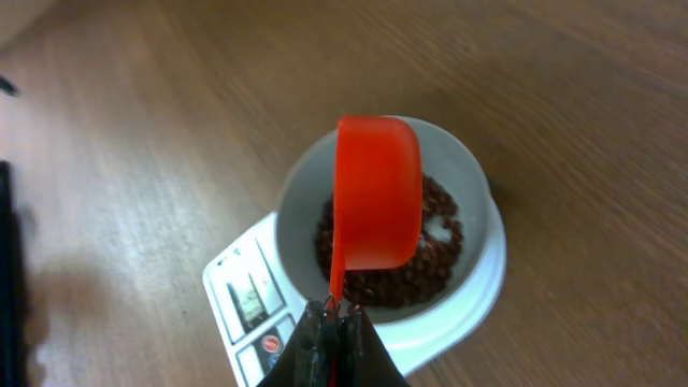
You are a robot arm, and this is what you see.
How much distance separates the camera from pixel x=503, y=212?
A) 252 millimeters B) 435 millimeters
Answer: A
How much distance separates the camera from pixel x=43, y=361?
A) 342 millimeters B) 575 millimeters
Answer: A
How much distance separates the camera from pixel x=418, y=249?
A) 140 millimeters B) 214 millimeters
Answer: B
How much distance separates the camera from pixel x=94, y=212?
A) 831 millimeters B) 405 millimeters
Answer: B
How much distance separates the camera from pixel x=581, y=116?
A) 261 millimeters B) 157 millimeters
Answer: A
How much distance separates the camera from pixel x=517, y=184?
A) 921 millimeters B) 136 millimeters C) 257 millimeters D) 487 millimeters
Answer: C
